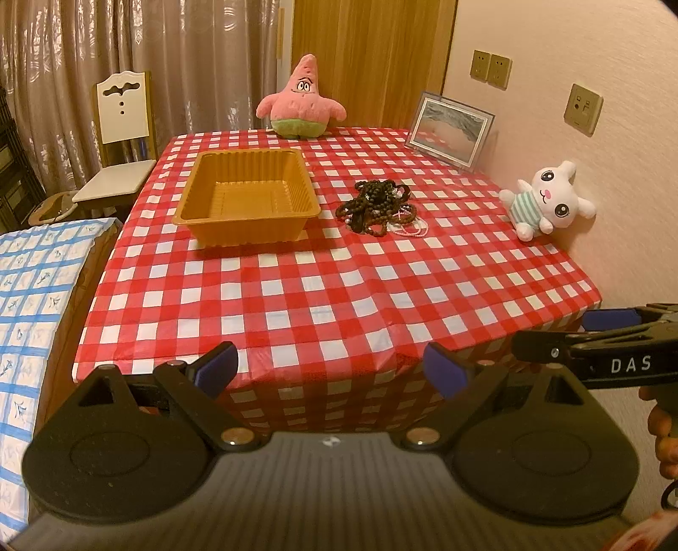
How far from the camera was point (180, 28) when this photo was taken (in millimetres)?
1149

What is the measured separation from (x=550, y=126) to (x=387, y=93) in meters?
0.536

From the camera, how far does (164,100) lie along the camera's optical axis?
1400mm

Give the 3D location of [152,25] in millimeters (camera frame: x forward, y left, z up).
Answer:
(1090, 938, 1279)

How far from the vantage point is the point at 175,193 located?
0.573m

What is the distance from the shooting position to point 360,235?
0.514m

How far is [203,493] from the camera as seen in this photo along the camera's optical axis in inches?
1.61

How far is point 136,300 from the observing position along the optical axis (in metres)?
0.366

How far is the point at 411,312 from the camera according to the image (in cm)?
39.6

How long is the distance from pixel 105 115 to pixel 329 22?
4.498ft

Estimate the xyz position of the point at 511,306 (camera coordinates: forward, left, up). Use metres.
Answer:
(0.410, -0.267, -0.057)

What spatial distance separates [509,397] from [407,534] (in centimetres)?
6.2

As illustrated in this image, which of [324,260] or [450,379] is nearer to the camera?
[450,379]

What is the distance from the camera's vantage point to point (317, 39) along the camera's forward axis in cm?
73.1

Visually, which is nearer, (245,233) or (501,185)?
(245,233)

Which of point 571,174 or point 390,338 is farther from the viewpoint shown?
point 571,174

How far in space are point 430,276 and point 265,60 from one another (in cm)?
154.2

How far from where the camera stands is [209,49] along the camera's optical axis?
1304mm

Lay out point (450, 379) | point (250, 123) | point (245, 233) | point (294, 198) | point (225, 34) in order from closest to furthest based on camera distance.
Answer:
point (450, 379) → point (245, 233) → point (294, 198) → point (225, 34) → point (250, 123)

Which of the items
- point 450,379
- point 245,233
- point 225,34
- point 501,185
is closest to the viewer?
point 450,379

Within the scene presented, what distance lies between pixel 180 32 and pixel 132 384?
1817 mm

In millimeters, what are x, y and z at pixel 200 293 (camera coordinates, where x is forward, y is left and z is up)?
(390, 171, -34)

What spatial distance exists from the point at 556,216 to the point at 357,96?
26.85 inches
